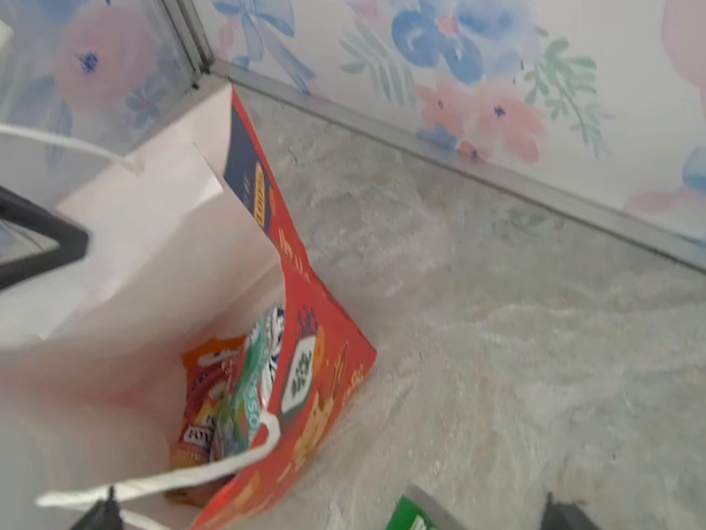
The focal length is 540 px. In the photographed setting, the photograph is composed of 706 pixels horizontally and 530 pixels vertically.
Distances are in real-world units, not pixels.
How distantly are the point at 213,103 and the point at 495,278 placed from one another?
1.069 feet

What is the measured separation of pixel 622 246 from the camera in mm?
519

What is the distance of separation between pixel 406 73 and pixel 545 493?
0.40 meters

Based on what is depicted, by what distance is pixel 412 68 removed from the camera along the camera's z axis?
567mm

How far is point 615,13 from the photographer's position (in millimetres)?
409

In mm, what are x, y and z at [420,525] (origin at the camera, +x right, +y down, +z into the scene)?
(48, 179, 413)

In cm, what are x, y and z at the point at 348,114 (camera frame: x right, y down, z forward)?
(-0.9, -17.6, 65.6)

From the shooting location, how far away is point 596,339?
1.578 ft

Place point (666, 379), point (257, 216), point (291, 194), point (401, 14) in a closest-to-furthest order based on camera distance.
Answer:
point (257, 216)
point (666, 379)
point (401, 14)
point (291, 194)

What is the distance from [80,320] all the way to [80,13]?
0.45m

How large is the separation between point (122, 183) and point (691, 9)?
0.40 metres

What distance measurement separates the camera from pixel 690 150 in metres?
0.46

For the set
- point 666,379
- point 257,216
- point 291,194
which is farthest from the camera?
point 291,194

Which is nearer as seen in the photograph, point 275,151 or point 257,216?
point 257,216

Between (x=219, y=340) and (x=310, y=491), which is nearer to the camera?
(x=310, y=491)

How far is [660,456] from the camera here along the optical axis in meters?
0.43

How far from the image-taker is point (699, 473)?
425 mm

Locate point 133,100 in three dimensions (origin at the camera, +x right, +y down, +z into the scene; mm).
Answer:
(-307, -215, 720)

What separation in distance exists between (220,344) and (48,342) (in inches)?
7.51

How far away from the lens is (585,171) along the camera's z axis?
542mm

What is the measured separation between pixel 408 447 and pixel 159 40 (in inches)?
23.26

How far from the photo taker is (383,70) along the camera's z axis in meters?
0.59

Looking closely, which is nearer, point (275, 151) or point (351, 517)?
point (351, 517)
